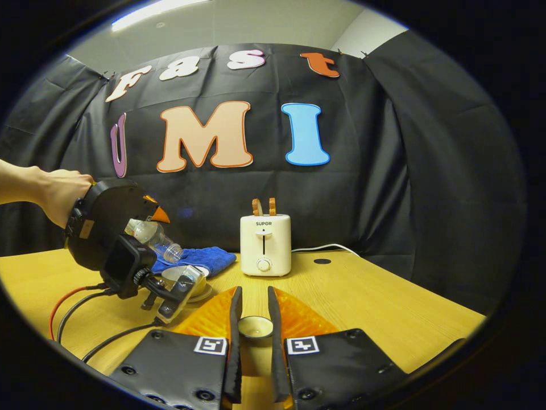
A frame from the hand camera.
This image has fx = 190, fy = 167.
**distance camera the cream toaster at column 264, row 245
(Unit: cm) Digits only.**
42.7

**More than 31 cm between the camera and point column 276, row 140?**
yep

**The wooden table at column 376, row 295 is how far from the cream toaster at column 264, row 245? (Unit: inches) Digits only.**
11.3

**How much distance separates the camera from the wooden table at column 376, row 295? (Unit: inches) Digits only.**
10.5

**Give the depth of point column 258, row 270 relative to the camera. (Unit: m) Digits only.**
0.425

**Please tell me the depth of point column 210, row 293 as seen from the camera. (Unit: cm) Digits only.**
31.5

